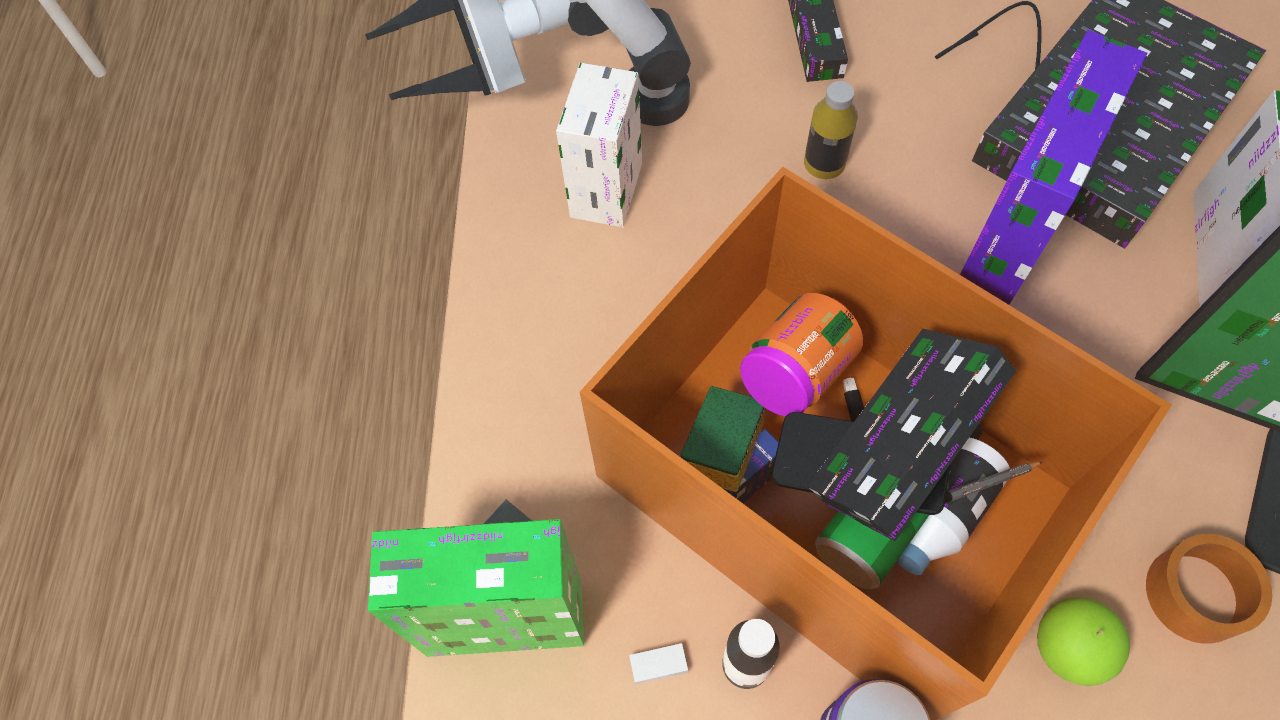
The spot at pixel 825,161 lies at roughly 1.20 metres from the camera.
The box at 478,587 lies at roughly 0.81 metres from the camera.
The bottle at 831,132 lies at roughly 1.15 metres from the camera.
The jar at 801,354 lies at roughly 0.93 metres from the camera.
